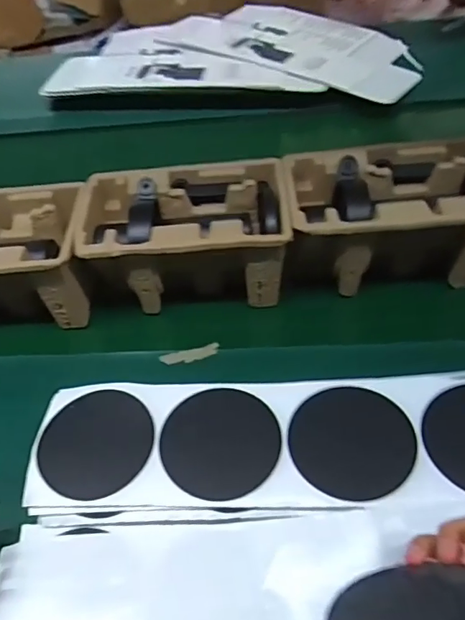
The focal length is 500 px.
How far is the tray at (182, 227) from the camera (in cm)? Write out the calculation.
Endpoints: (74, 236), (292, 236)
Actual size: about 24.8 cm
Apparent size = 292 - 74 = 218 px
Distance = focal length * actual size / apparent size = 500 * 24.8 / 218 = 56.9 cm
